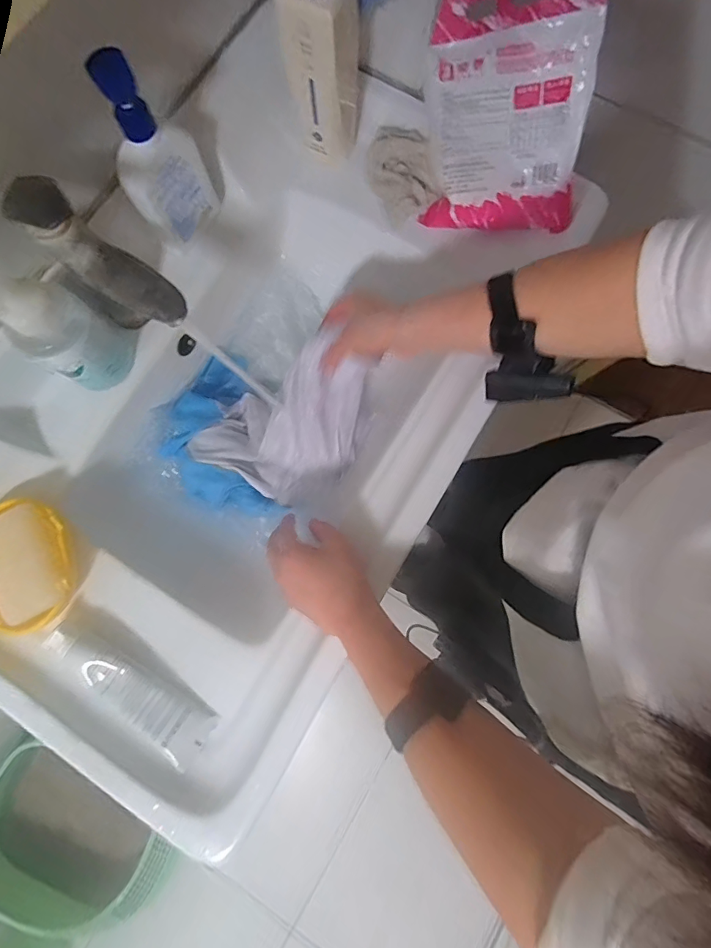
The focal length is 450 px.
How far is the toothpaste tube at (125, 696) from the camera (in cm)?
44.4
